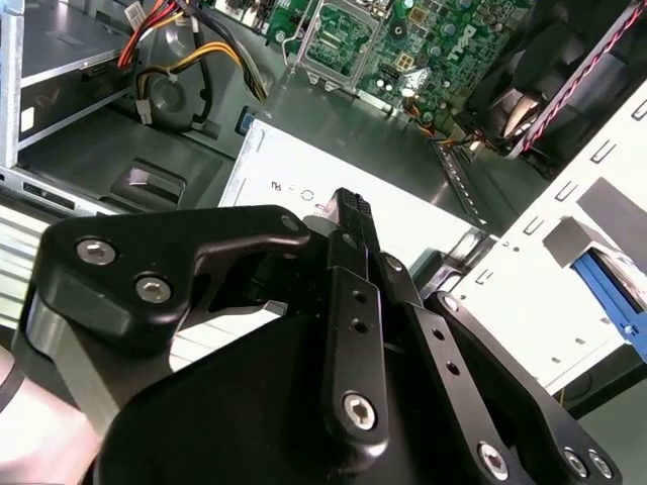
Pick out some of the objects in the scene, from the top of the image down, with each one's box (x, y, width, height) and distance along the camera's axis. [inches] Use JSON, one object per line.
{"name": "black cooling fan", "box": [457, 0, 190, 172], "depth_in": 7.5}
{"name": "green circuit board", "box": [267, 0, 268, 134], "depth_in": 11.4}

